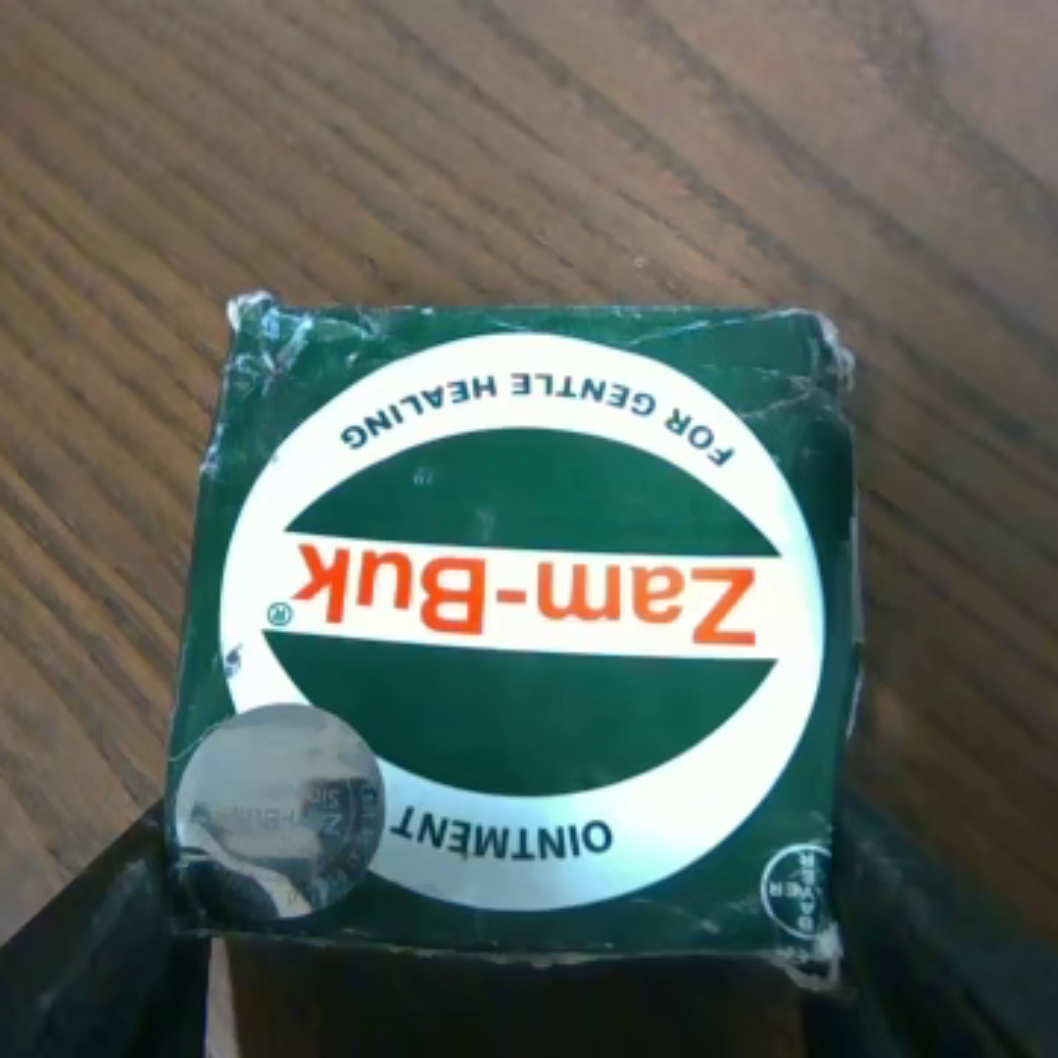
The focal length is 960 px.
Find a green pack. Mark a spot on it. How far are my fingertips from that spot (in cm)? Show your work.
Where the fingertips would meet: pixel (468, 875), depth ≈ 9.5 cm
Green pack: pixel (527, 548), depth ≈ 8.3 cm
Ahead = object depth - fingertip depth = 8.3 - 9.5 = -1.2 cm
Right of the fingertips ≈ 0.5 cm
Down from the fingertips ≈ -3.3 cm
Total distance = sqrt(ahead^2 + right^2 + down^2) = sqrt((-1.2)^2 + 0.5^2 + (-3.3)^2) = 3.5 cm
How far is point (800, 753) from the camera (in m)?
0.077
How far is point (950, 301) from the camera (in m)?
0.123
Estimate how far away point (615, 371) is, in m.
0.088
